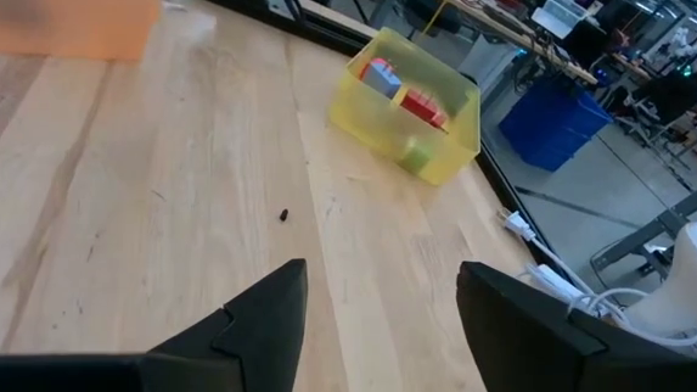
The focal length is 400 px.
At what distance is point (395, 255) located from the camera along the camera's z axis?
371 mm

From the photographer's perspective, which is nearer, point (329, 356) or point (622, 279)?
point (329, 356)

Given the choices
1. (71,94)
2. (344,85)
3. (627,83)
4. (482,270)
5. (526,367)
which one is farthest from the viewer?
(627,83)

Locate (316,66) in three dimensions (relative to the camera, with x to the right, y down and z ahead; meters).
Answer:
(-0.046, -0.187, 0.572)

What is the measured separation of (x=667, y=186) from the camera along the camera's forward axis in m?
4.338

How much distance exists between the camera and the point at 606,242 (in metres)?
2.914

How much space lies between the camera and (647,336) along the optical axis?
31.2cm

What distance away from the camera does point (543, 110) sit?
3.177 m

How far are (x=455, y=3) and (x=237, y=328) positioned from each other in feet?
8.127

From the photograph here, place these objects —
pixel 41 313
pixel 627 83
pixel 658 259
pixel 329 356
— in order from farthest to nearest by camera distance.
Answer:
pixel 627 83
pixel 658 259
pixel 329 356
pixel 41 313

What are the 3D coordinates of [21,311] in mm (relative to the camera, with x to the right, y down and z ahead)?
(-171, 60, 199)

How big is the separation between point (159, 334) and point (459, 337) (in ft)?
0.777

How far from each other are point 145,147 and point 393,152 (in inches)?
10.85

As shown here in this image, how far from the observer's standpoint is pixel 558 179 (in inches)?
133.03

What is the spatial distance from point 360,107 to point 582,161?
4288 millimetres

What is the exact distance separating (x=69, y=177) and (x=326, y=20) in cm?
51.9

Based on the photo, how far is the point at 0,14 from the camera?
0.291 m

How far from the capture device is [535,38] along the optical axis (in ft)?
8.551

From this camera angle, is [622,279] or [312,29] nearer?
[312,29]

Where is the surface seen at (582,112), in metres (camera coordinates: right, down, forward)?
(1.756, -0.626, 2.980)

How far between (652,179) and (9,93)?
17.593ft

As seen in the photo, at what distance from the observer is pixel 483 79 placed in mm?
3554

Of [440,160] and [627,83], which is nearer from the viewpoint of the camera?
[440,160]
